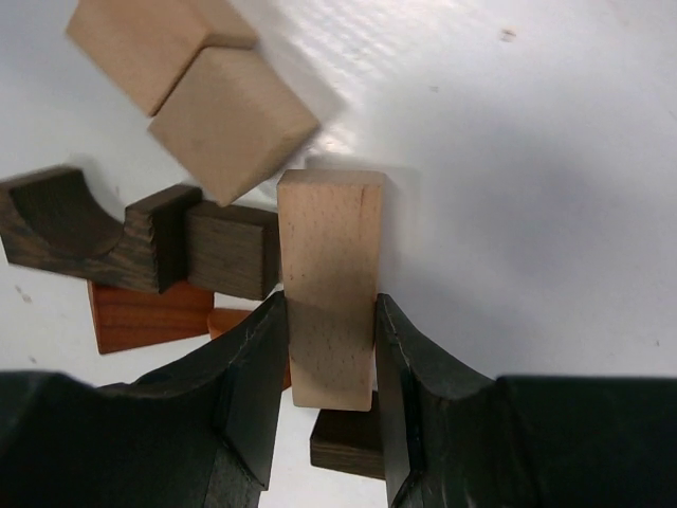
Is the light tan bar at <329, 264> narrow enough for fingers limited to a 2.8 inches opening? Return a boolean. True
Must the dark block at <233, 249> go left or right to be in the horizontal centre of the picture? Right.
